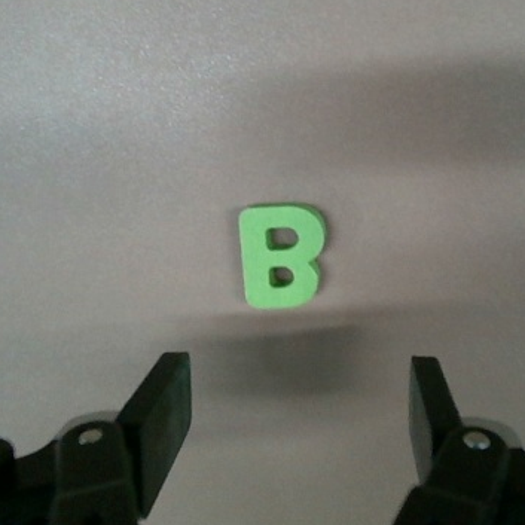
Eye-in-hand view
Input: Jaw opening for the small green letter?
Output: I'd say 0.022 m.
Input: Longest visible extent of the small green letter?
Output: Around 0.032 m long.
